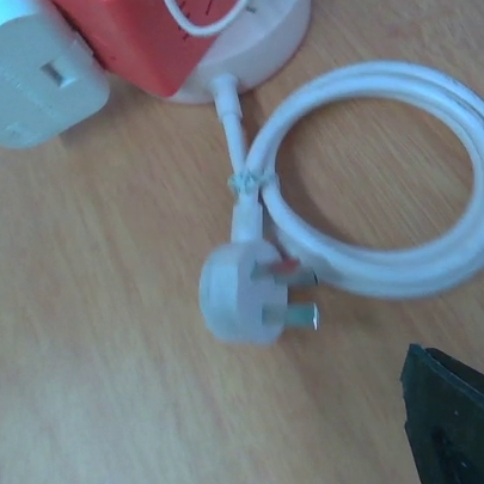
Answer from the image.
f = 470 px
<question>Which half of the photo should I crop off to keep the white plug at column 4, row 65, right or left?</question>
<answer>right</answer>
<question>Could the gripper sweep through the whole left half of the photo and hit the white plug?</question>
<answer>yes</answer>
